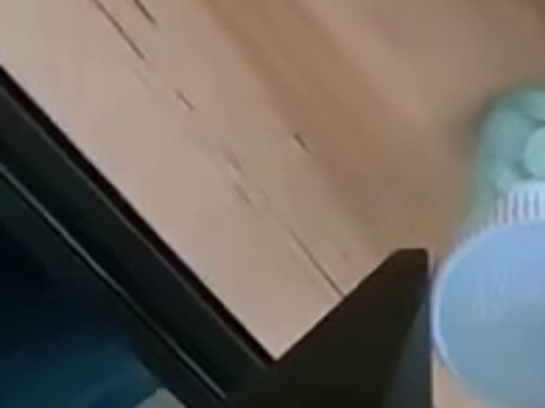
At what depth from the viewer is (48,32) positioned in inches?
6.34

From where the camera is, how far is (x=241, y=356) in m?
0.176

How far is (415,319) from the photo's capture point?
0.085 metres

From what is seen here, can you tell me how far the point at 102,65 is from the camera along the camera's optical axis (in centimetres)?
16.1

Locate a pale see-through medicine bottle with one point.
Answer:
[538,300]

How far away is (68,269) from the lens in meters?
0.179

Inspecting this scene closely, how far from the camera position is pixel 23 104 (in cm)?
16.8

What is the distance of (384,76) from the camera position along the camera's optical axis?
0.485 feet

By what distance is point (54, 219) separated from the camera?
17.5cm

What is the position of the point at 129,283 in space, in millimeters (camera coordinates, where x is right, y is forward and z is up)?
(-25, 177, -14)
